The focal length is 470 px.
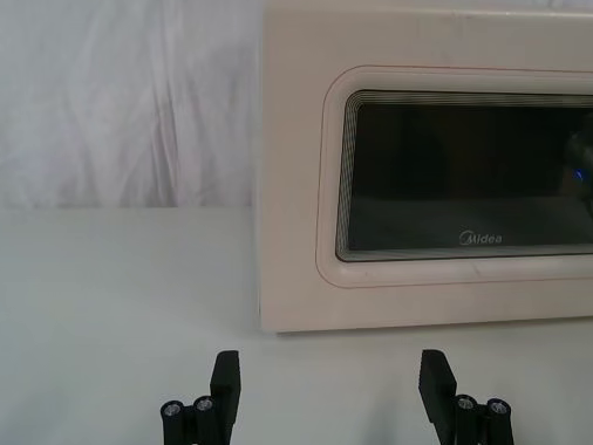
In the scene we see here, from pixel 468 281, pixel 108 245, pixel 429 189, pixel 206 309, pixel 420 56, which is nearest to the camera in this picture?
pixel 420 56

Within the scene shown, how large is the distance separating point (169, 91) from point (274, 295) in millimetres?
402

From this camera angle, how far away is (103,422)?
30.8 centimetres

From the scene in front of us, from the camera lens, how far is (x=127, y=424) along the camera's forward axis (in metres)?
0.31

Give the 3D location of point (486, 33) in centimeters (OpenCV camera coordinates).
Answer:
(11.9, -11.8, 28.2)

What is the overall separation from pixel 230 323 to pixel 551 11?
0.33 metres

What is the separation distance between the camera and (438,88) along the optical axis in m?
0.29

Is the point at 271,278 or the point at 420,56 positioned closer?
the point at 420,56

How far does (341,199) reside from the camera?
0.32m

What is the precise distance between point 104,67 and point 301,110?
43.7 centimetres

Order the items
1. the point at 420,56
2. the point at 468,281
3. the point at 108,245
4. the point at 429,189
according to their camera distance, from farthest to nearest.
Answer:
the point at 108,245
the point at 468,281
the point at 429,189
the point at 420,56

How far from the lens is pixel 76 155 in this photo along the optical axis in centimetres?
65.5

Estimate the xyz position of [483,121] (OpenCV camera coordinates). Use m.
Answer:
(0.128, -0.070, 0.313)

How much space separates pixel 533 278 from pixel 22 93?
0.65 metres

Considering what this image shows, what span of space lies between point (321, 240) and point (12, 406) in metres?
0.24

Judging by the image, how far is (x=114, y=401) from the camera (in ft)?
1.06

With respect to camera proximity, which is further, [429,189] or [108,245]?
[108,245]

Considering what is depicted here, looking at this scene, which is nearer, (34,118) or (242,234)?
(242,234)

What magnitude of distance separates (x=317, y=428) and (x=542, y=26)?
0.966ft

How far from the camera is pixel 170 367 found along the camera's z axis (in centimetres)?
35.5

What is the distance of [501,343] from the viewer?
37.6 centimetres

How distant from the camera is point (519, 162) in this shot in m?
0.33

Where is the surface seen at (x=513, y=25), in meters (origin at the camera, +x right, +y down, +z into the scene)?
(0.136, -0.124, 0.282)
